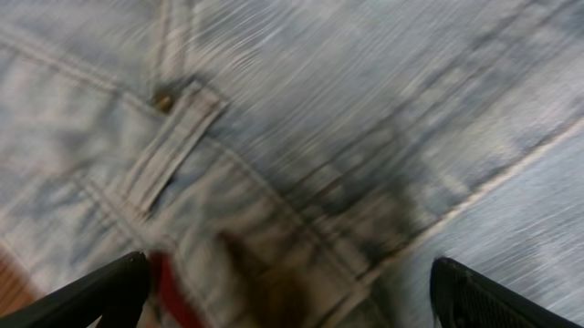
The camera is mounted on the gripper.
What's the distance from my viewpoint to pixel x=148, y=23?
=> 11.3 centimetres
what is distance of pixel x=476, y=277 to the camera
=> 7.7 centimetres
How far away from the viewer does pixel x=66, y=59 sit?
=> 11.6 centimetres
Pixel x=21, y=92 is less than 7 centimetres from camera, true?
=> no
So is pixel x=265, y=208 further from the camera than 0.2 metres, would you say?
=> no
